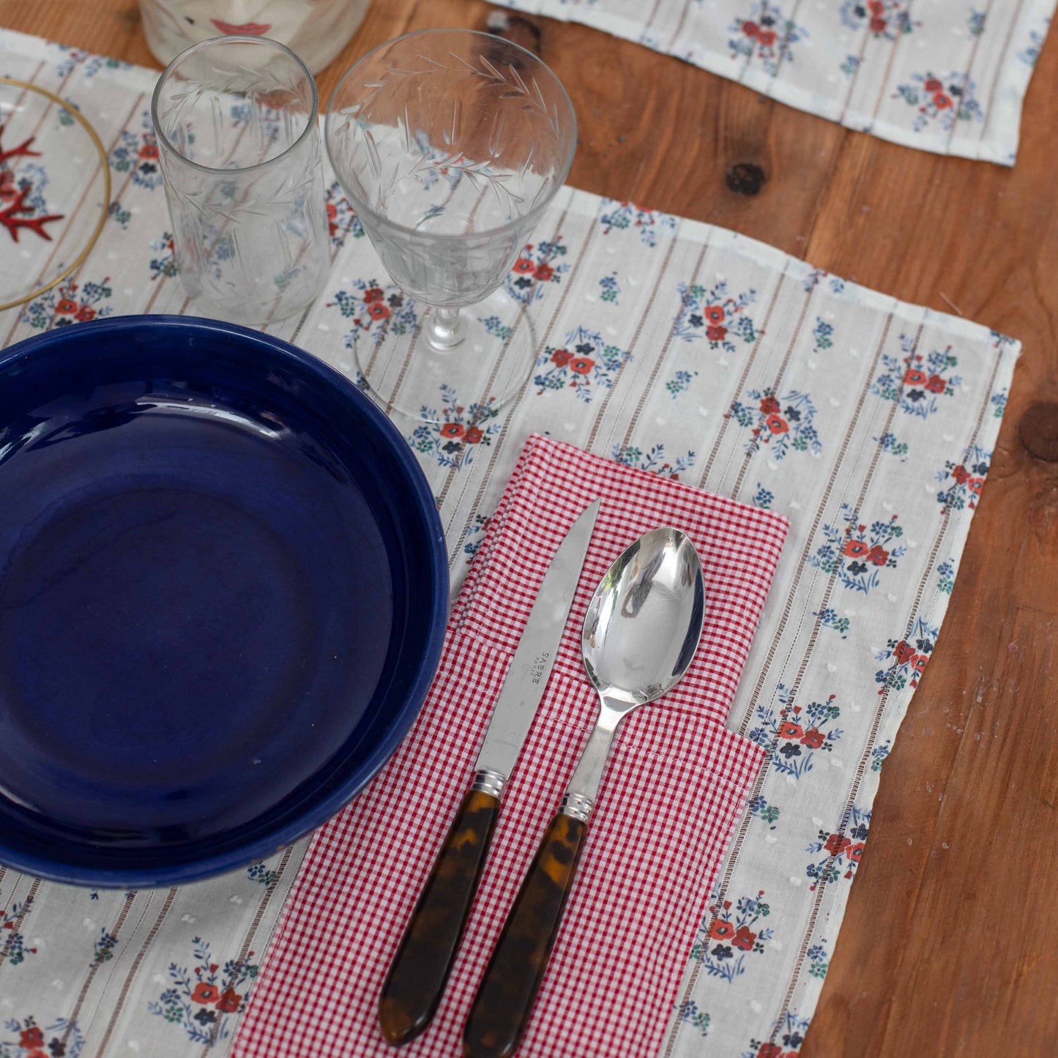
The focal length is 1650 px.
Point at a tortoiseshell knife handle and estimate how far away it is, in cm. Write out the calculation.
Location: (438, 922)
Endpoints: (392, 1043), (485, 794)
Size in pixels = √((485 − 392)² + (1043 − 794)²) = 266 px
Physical size ≈ 8.7 cm
Distance from the camera = focal length × physical size / size in pixels = 1650 × 8.7 / 266 = 54.0 cm
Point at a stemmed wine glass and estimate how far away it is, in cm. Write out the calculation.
Location: (449, 211)
Endpoints: (444, 420), (453, 30)
Size in pixels = √((453 − 444)² + (420 − 30)²) = 390 px
Physical size ≈ 14.4 cm
Distance from the camera = focal length × physical size / size in pixels = 1650 × 14.4 / 390 = 60.9 cm
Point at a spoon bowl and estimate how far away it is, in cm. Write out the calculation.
Location: (644, 620)
Endpoints: (615, 706), (676, 529)
Size in pixels = √((676 − 615)² + (706 − 529)²) = 187 px
Physical size ≈ 6.7 cm
Distance from the camera = focal length × physical size / size in pixels = 1650 × 6.7 / 187 = 59.1 cm
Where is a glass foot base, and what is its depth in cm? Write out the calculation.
Location: (452, 370)
Endpoints: (359, 380), (537, 351)
Size in pixels = √((537 − 359)² + (380 − 351)²) = 180 px
Physical size ≈ 7.0 cm
Distance from the camera = focal length × physical size / size in pixels = 1650 × 7.0 / 180 = 64.2 cm
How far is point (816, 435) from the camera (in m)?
0.64
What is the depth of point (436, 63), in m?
0.60
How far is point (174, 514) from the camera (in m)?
0.59
